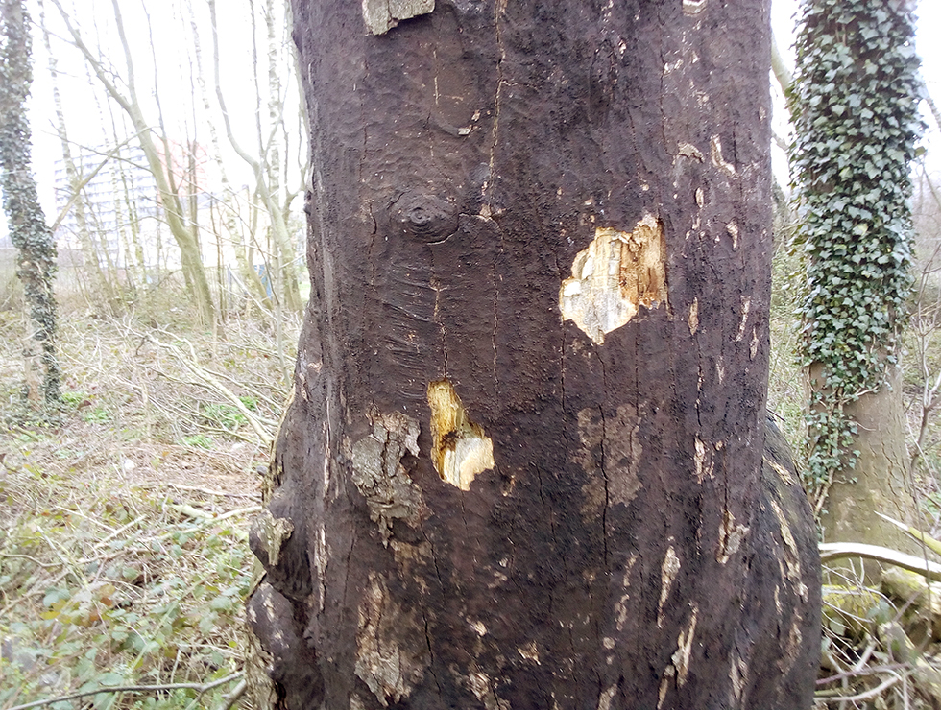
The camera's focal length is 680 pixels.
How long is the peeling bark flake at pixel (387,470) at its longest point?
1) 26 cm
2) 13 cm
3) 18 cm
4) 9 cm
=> 2
